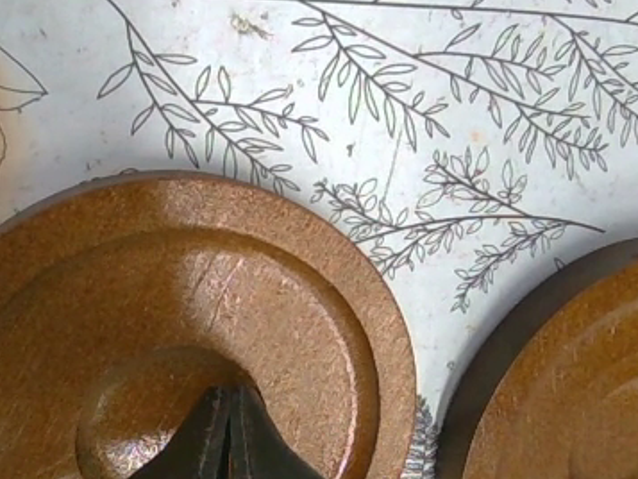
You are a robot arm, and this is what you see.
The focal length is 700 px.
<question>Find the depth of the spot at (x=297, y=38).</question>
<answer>139 millimeters</answer>
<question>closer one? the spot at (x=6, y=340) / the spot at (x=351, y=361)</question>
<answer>The spot at (x=6, y=340)</answer>
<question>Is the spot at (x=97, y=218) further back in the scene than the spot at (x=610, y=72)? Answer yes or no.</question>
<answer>No</answer>
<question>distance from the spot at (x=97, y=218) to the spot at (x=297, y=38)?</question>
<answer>53 millimeters</answer>
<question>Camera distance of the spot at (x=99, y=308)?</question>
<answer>128 millimeters</answer>
